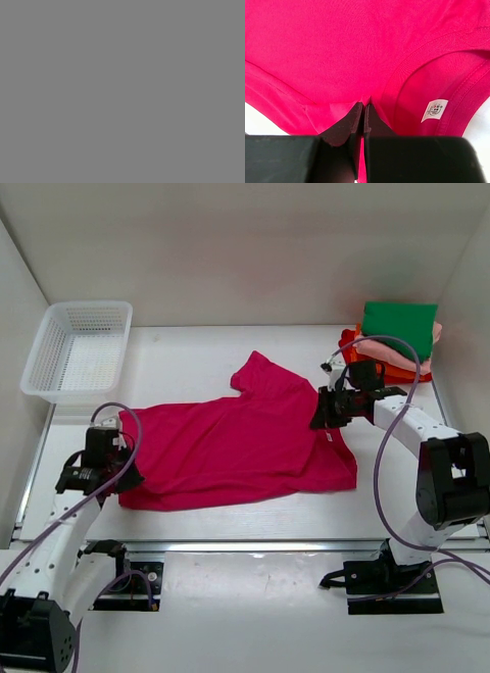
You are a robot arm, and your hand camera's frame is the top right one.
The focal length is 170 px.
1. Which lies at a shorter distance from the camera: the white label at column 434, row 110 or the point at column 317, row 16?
the white label at column 434, row 110
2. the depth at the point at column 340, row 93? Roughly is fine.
25 cm
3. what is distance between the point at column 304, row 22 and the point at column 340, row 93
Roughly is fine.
11 cm
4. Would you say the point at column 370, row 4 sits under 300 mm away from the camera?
yep
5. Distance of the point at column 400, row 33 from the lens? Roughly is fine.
19 cm
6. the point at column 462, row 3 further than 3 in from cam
yep
